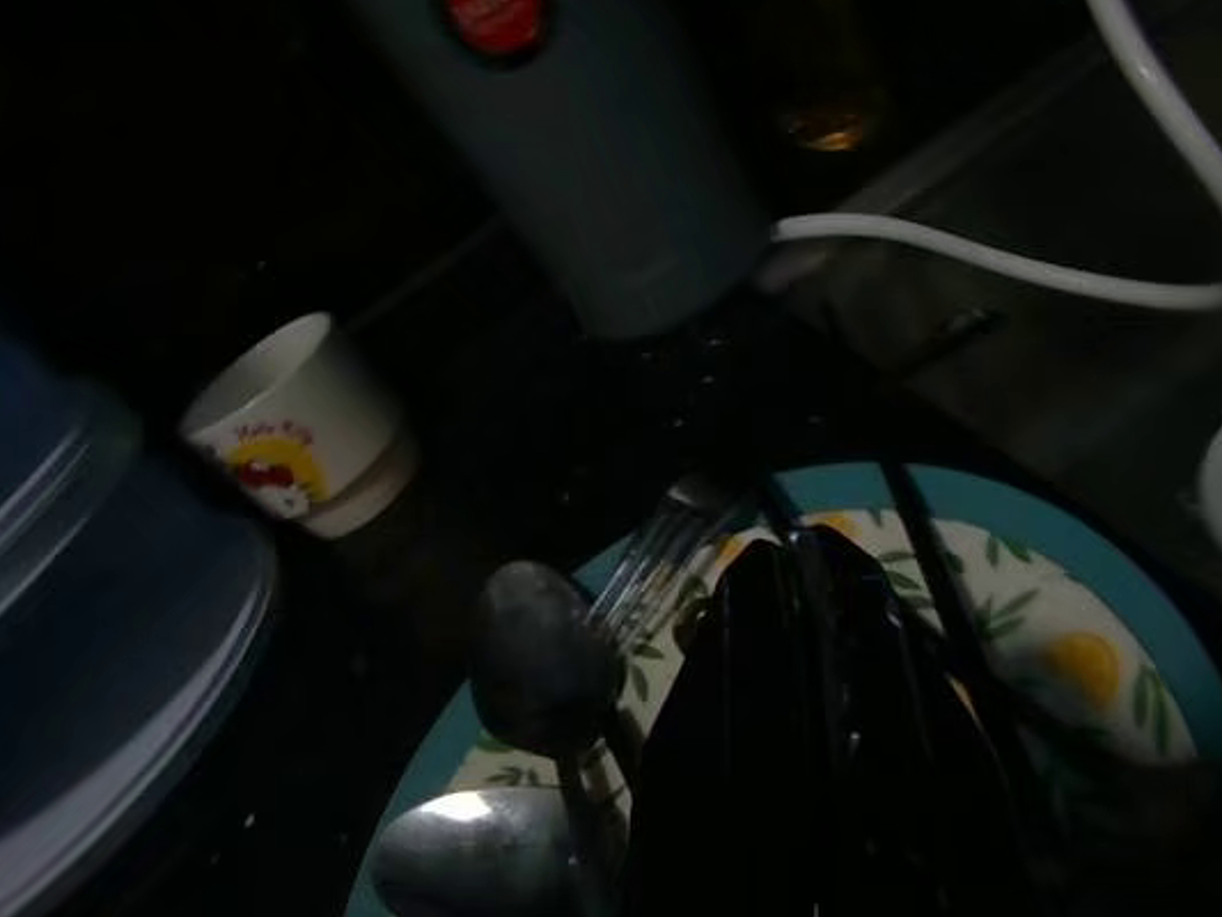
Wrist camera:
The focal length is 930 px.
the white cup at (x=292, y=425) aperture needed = 74 millimetres
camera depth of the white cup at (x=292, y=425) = 402 millimetres
